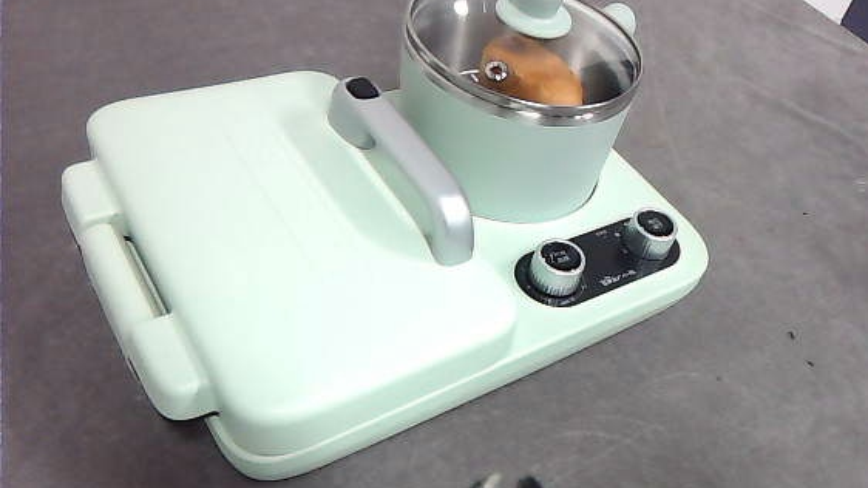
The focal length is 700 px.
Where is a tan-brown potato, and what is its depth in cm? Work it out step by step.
Location: (533, 68)
Endpoints: (483, 58), (581, 82)
Span in pixels = sqrt((581 - 483)^2 + (82 - 58)^2) = 101 px
True span ≈ 6.8 cm
Distance = focal length * true span / span in pixels = 700 * 6.8 / 101 = 47.1 cm
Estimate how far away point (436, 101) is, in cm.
42.5
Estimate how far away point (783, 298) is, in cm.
57.5
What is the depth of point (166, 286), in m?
0.355
